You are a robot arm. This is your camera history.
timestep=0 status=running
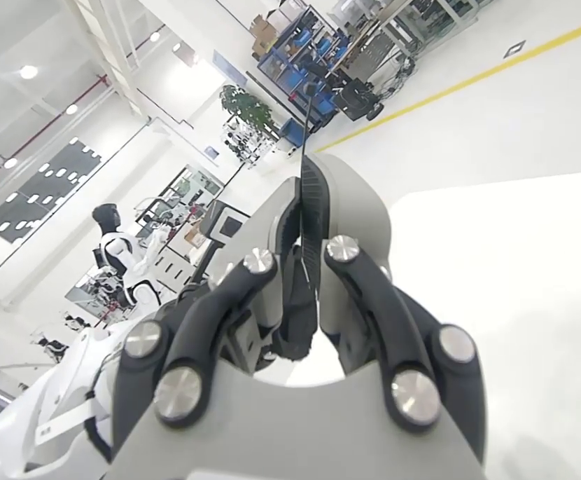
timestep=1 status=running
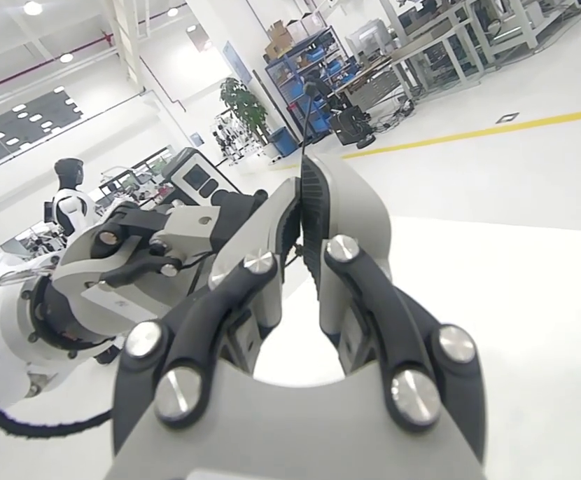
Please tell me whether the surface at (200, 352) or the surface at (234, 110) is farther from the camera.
the surface at (234, 110)

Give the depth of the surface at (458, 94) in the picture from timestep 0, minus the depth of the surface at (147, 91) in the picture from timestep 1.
-3.60m

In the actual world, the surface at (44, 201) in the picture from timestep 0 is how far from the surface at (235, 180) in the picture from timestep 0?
3.44m

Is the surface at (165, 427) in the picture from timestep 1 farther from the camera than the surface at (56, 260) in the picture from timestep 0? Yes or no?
no

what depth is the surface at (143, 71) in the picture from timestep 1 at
5.58m

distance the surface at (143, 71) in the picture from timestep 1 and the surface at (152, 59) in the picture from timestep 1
0.29m

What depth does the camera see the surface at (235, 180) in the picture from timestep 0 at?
6.09m

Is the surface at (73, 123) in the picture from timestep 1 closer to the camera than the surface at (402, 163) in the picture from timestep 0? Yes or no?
no

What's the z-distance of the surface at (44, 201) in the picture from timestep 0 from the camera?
5.79m

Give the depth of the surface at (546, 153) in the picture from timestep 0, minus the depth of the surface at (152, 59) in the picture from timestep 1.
-4.24m

